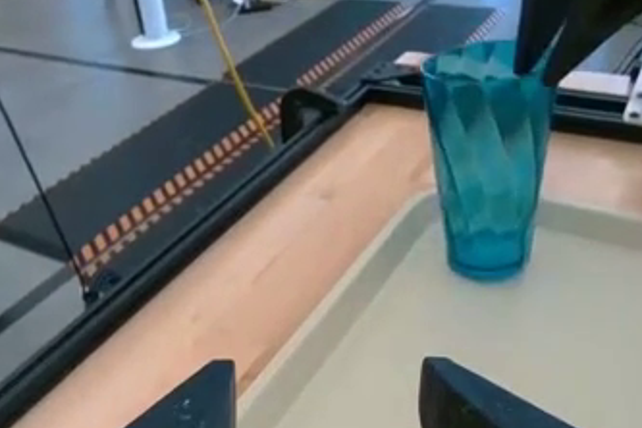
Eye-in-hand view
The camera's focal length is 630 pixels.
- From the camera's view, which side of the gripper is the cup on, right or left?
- right
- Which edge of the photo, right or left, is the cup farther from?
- left
